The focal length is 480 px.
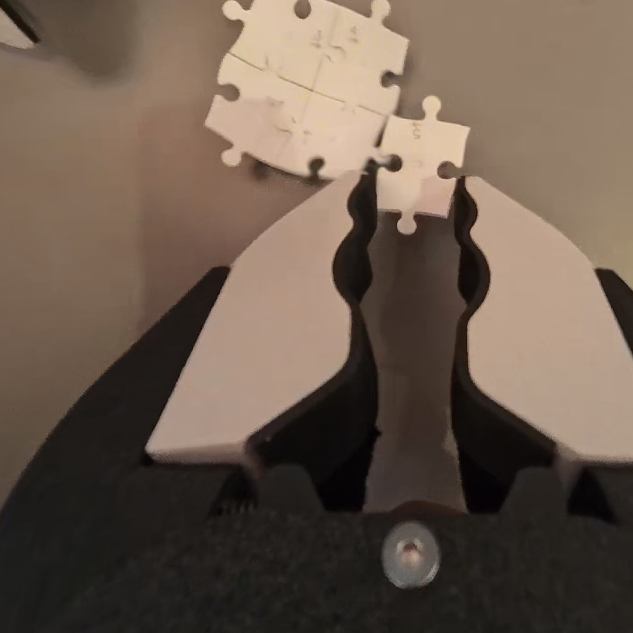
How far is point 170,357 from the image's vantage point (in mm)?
83

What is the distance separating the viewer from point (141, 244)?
6.86 inches

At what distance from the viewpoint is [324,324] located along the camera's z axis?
0.273 feet

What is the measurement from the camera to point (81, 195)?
177mm

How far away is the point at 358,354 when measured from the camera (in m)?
0.078

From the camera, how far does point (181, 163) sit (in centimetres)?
16.6

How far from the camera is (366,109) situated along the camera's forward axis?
144mm

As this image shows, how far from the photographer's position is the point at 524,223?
0.096 meters

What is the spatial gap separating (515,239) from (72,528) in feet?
0.267

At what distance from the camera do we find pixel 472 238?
95 mm

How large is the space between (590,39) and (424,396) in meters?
0.128

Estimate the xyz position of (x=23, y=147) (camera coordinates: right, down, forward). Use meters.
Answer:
(-0.096, -0.060, 0.179)

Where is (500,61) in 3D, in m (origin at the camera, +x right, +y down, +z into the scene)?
(0.059, -0.082, 0.135)

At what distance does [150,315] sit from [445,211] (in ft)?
0.340

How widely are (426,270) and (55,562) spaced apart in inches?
4.54

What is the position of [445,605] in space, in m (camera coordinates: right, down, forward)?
(0.013, 0.027, 0.050)
